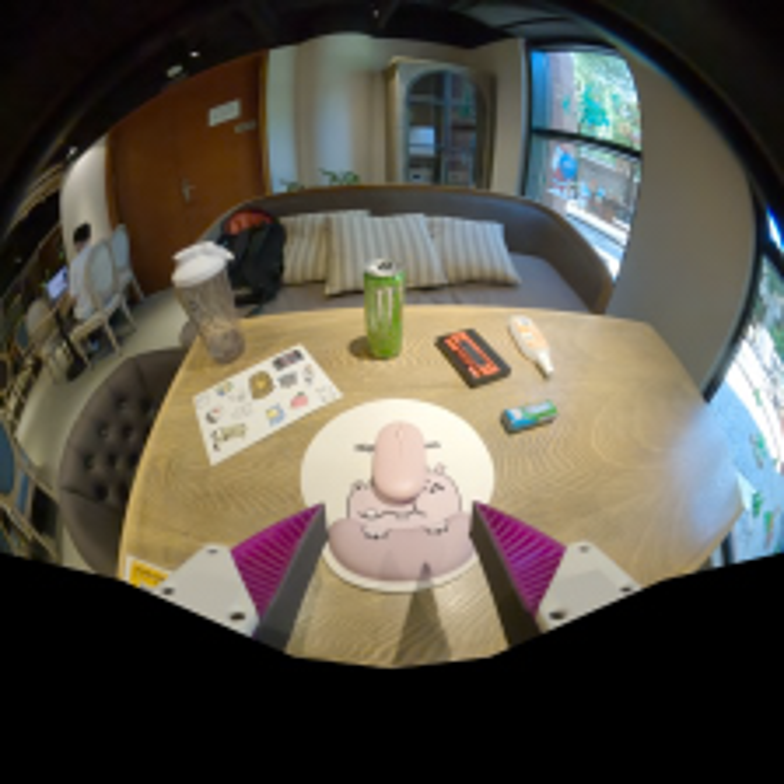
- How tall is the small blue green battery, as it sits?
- It stands 2.2 centimeters high.
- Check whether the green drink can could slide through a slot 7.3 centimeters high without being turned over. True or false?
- False.
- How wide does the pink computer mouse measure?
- My estimate is 5.8 centimeters.
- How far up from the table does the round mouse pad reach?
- It's 2.1 centimeters tall.
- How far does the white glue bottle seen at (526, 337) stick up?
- I'd say 2.3 centimeters.
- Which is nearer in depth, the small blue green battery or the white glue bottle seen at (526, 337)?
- Looks like the small blue green battery.
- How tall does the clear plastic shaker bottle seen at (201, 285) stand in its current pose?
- It stands 20.5 centimeters high.
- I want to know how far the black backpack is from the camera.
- Roughly 114.6 centimeters from the viewpoint.
